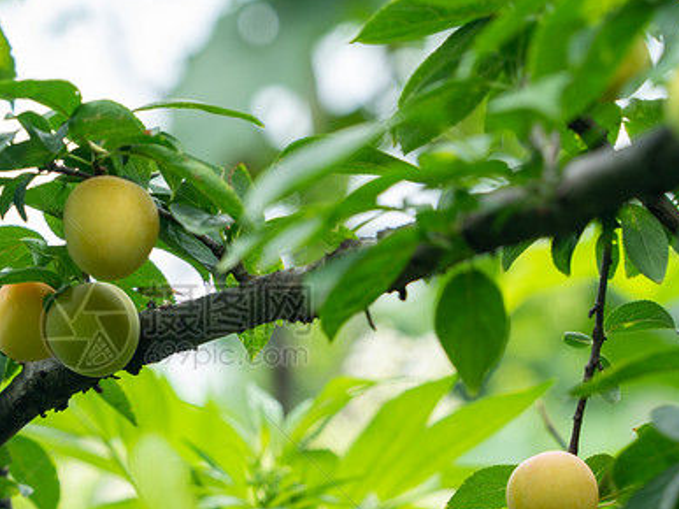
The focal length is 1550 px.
Question: camera to the thin twig at <595, 332> distance pls
Answer: Maybe 21.2 inches.

